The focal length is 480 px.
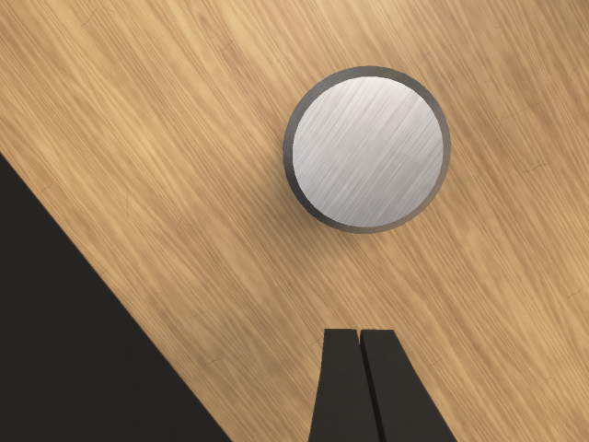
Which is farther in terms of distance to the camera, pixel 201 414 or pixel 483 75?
pixel 201 414

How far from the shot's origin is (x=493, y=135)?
0.989 feet

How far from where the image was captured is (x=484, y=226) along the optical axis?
12.45 inches

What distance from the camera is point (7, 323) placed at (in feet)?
2.13

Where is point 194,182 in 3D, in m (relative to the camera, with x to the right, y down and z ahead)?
(-0.065, -0.025, 0.316)

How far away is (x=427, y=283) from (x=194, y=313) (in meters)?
0.16

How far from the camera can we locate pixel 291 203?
31.7cm

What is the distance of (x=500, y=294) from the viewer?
1.075ft

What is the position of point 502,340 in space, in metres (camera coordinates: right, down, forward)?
(0.144, 0.083, 0.336)

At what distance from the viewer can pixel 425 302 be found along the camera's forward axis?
0.33 metres

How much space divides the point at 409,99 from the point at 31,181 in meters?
0.26

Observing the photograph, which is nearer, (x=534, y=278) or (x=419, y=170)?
(x=419, y=170)

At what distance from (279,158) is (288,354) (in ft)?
0.46

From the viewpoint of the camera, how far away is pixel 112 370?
2.556ft

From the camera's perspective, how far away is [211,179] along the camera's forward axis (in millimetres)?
315

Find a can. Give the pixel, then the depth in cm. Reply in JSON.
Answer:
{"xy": [366, 149], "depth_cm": 18.6}

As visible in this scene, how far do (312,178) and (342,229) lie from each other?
25 millimetres

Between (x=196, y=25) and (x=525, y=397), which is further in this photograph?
(x=525, y=397)
